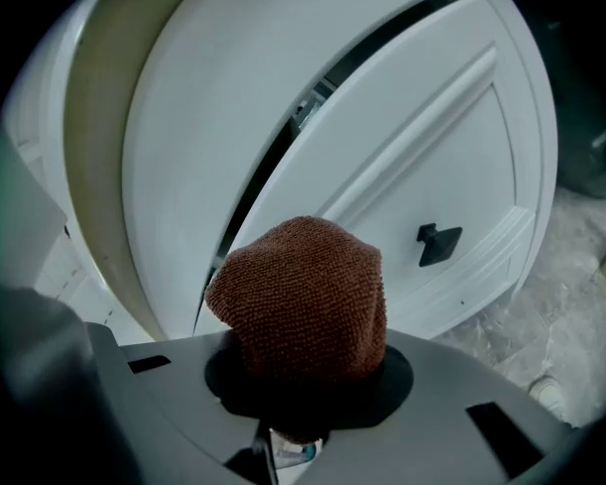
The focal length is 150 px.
Query: Of the spot at pixel (383,212) and the spot at pixel (401,129), which lies nearer to the camera?
Result: Looks like the spot at pixel (401,129).
Query: Distance from the spot at pixel (401,129) to the spot at pixel (273,213)?
Result: That's roughly 7.1 cm.
Query: How far off is the spot at pixel (303,181) from the spot at pixel (395,221)?
Result: That's roughly 5.6 cm.
